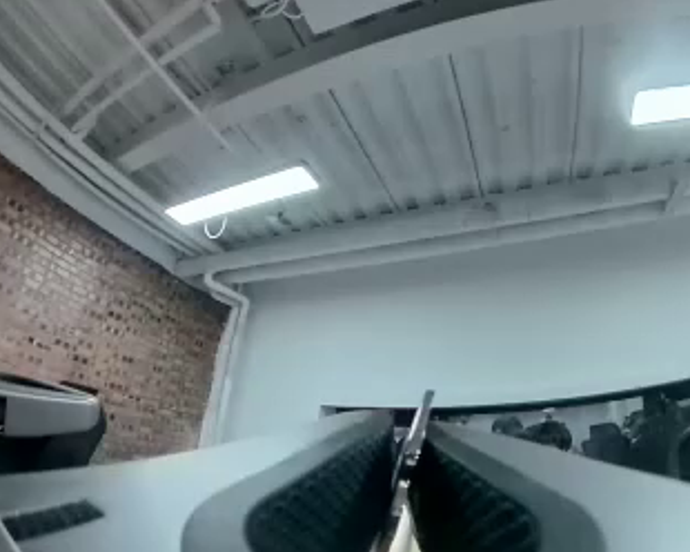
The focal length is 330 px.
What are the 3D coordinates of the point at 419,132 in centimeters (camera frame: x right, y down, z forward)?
(45.9, -91.6, 197.6)

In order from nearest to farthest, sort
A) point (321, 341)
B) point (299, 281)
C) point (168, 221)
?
1. point (168, 221)
2. point (321, 341)
3. point (299, 281)

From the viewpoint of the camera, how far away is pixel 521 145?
1926 millimetres

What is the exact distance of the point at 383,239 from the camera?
7.434 ft

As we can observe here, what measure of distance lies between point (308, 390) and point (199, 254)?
1531mm

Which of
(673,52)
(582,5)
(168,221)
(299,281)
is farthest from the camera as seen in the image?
(299,281)

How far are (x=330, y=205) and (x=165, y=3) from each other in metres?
1.816

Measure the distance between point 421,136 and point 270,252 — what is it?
1.466 m

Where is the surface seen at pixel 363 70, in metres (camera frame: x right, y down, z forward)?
(0.060, -0.926, 1.350)

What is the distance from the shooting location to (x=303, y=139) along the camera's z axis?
213.5cm

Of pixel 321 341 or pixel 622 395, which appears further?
pixel 321 341

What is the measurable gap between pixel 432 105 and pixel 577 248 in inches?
61.24

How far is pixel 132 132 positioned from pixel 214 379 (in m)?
2.153

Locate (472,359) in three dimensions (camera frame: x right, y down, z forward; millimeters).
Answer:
(907, 624, 2301)

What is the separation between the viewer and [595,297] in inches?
78.36

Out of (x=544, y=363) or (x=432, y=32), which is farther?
(x=544, y=363)

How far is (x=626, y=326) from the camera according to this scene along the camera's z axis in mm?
1816

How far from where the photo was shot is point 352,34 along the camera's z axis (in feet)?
4.445

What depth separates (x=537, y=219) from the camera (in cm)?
178.2

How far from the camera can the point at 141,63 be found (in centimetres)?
163.9

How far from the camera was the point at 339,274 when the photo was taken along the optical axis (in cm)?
313.8

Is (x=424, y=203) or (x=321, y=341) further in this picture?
(x=321, y=341)

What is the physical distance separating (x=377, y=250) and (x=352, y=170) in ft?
2.018
